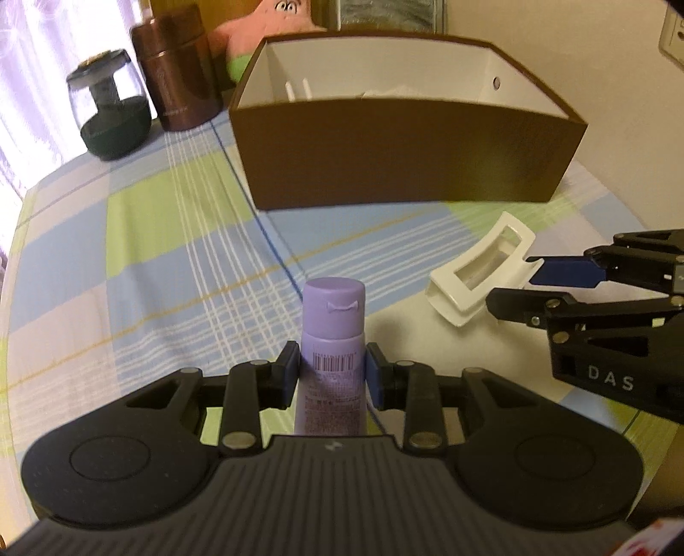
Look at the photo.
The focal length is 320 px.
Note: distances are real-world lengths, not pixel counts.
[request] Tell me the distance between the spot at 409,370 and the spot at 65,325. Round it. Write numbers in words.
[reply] Thirteen inches
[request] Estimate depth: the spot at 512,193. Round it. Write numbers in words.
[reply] Twelve inches
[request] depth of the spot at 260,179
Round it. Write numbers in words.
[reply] Eleven inches
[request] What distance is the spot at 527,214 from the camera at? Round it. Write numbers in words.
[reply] Twelve inches
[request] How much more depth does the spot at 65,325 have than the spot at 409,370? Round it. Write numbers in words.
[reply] Five inches
